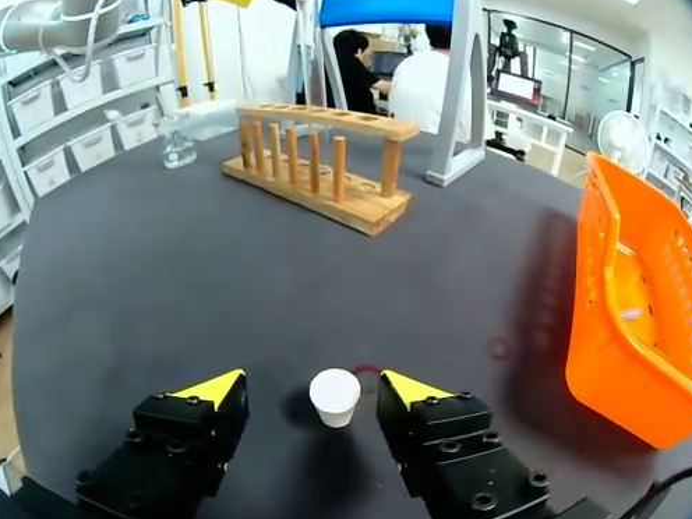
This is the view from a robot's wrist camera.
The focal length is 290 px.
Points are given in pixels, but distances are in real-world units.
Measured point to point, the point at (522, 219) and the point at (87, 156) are 193.4 cm apart.
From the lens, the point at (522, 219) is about 27.8 cm away.
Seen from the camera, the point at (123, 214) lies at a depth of 28.9 cm.
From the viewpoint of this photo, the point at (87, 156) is 111.8 cm away.
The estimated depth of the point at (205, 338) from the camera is 16.1 cm.
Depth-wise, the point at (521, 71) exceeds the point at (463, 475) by 212.7 cm.
